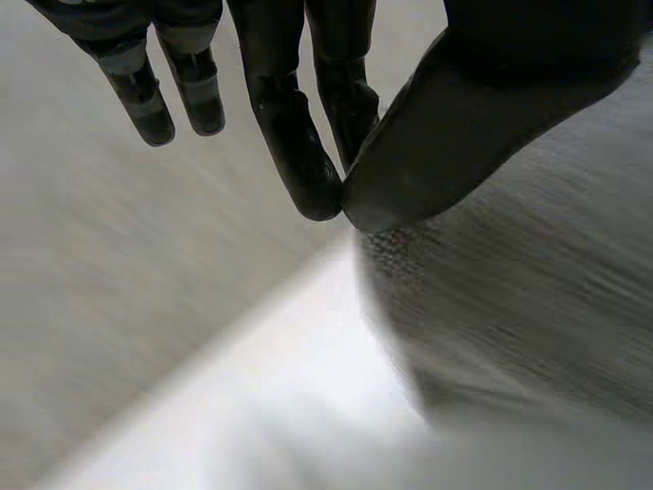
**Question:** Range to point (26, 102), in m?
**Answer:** It's about 0.447 metres away.

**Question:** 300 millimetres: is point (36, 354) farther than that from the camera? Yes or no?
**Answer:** Yes.

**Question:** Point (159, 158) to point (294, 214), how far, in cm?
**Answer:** Straight line: 20.4 centimetres.

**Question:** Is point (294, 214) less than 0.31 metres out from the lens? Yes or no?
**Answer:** No.

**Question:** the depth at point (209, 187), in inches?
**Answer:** Somewhere near 21.7 inches.

